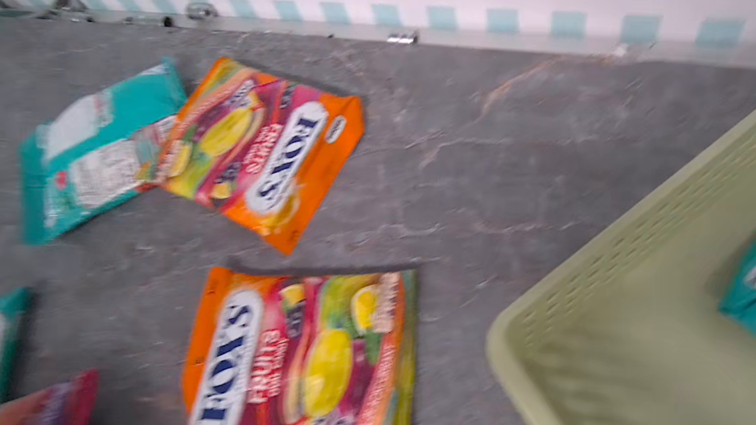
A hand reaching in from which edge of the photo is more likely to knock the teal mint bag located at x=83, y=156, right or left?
left
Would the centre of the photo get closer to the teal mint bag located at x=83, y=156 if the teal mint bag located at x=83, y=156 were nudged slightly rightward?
yes
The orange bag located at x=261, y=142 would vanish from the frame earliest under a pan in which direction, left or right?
right
